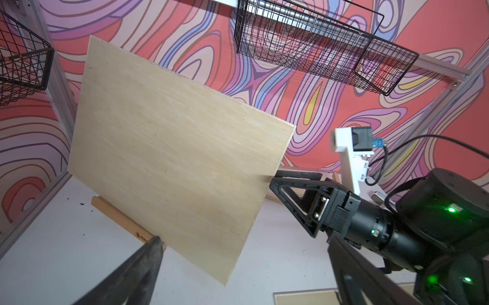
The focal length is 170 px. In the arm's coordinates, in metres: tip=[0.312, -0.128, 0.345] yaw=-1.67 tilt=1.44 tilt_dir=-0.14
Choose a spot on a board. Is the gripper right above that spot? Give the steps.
Board: pixel (177, 151)
Where the gripper would land: below the image
Gap right in the image ~ -0.093 m
Gap up in the image ~ 0.189 m
Image right, in the arm's axes = (cos(yaw), sin(yaw)) = (cos(-1.67), sin(-1.67)) = (-0.099, -0.995)
Image up, in the arm's axes = (-sin(yaw), cos(yaw)) = (0.995, -0.099)
Move = gap right * image right + gap up * image up = -0.093 * (-0.099, -0.995) + 0.189 * (0.995, -0.099) = (0.197, 0.074) m
Goal = tip + move = (0.312, -0.128) + (0.197, 0.074) = (0.509, -0.054) m
Length of the move = sqrt(0.197**2 + 0.074**2) = 0.210 m
Lined up (within 0.02 m)? 0.210 >= 0.02, so no
